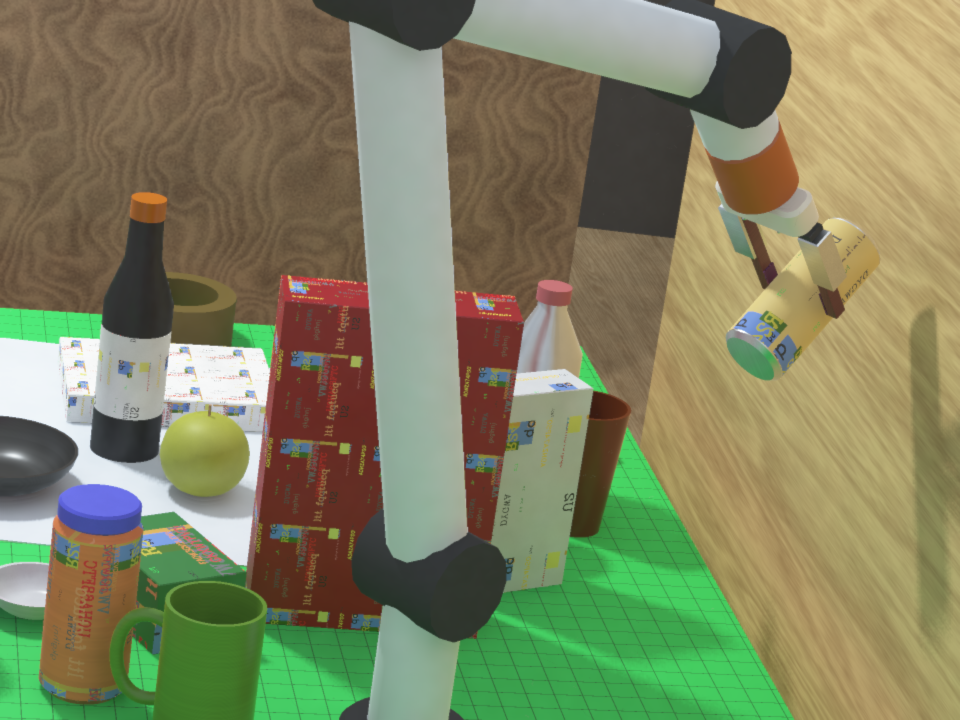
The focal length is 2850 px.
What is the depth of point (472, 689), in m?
2.156
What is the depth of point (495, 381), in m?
2.159
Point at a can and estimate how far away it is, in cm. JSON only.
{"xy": [797, 306], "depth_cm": 215.1}
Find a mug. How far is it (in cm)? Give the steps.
Pixel: (200, 652)
Opposite edges: (110, 650), (261, 650)
Apparent size = 261 − 110 = 151 px
Physical size ≈ 11.1 cm
Distance = focal length × physical size ÷ apparent size = 2850 × 11.1 ÷ 151 = 209.5 cm
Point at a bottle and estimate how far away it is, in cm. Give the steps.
Pixel: (134, 342)
Opposite edges: (123, 461), (149, 193)
Apparent size = √((149 − 123)² + (461 − 193)²) = 269 px
Physical size ≈ 23.6 cm
Distance = focal length × physical size ÷ apparent size = 2850 × 23.6 ÷ 269 = 250.0 cm
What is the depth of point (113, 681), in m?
2.049
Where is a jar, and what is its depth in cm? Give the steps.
Pixel: (89, 590)
Opposite edges: (80, 703), (102, 484)
Apparent size = √((102 − 80)² + (703 − 484)²) = 220 px
Physical size ≈ 15.8 cm
Distance = focal length × physical size ÷ apparent size = 2850 × 15.8 ÷ 220 = 204.7 cm
